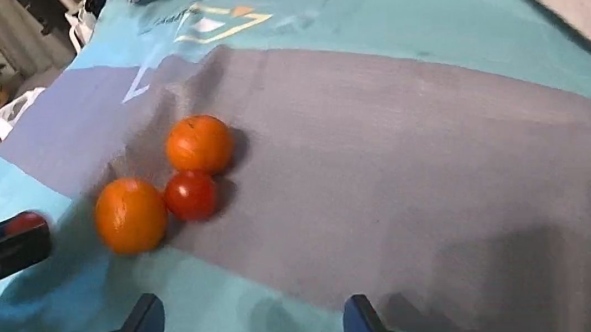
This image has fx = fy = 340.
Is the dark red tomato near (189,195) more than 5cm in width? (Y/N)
N
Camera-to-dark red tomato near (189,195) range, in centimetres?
19.0cm
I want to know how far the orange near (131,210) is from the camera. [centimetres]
18.3cm
